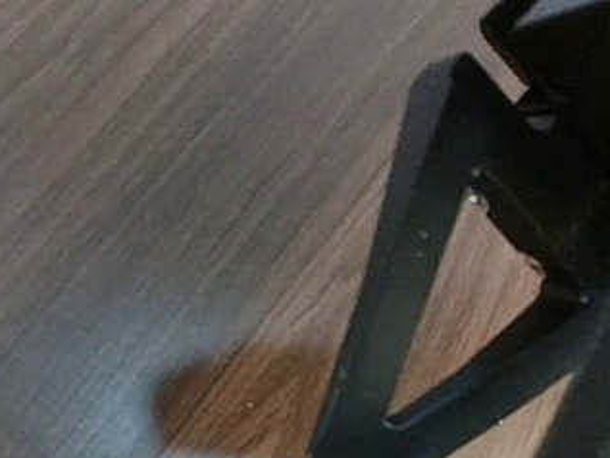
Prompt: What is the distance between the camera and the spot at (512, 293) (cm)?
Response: ~27.3 cm

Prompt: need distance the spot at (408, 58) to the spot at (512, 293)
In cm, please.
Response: ~13.9 cm

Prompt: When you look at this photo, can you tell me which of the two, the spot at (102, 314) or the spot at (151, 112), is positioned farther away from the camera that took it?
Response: the spot at (151, 112)

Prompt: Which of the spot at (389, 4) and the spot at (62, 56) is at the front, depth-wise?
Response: the spot at (62, 56)

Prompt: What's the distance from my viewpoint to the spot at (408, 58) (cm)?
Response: ~33.7 cm

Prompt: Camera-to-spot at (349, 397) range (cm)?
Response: ~10.6 cm

